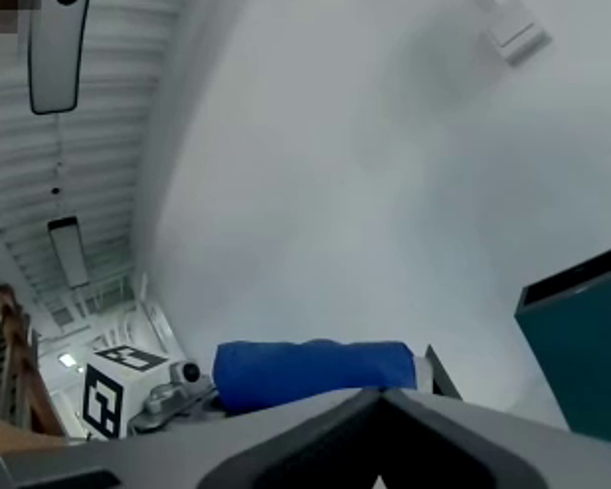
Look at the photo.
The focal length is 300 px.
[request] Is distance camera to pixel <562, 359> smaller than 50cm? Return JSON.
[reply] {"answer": true}
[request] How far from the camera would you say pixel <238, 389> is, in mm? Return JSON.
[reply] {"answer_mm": 202}
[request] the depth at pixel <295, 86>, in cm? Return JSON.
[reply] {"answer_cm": 78.8}
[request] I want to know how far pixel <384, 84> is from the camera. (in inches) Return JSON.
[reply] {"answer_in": 23.2}
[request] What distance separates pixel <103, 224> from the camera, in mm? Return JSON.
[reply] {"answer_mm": 2593}
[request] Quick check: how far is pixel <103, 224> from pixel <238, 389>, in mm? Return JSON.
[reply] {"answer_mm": 3005}
